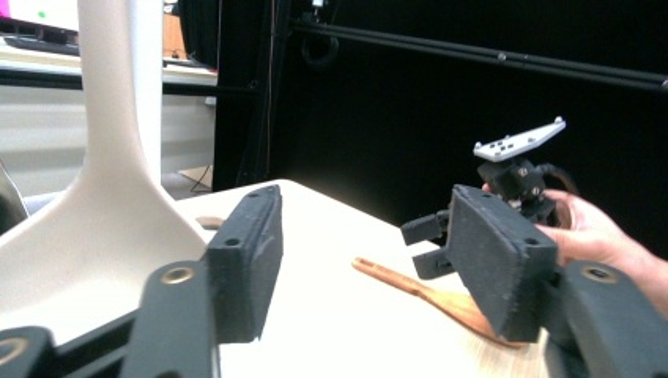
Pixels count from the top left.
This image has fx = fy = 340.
Estimate the real-world distance between the spot at pixel [353, 274] and the spot at pixel [328, 268].
(A) 1.6 centimeters
(B) 3.3 centimeters
(B) 3.3 centimeters
Can you tell how far the spot at pixel [533, 107] is from the camera?
(A) 60.4 centimeters
(B) 35.5 centimeters
(C) 102.6 centimeters
(D) 174.3 centimeters
(C) 102.6 centimeters
Can you tell how far the spot at pixel [300, 312] is from the camera?
(A) 35.4 centimeters
(B) 11.5 centimeters
(C) 20.2 centimeters
(A) 35.4 centimeters
quick check: the spot at pixel [19, 33] or the spot at pixel [328, 219] closer to cam?
(A) the spot at pixel [19, 33]
(B) the spot at pixel [328, 219]
(B) the spot at pixel [328, 219]
which is nearer, the spot at pixel [501, 87] or the spot at pixel [353, 274]
(A) the spot at pixel [353, 274]
(B) the spot at pixel [501, 87]
(A) the spot at pixel [353, 274]
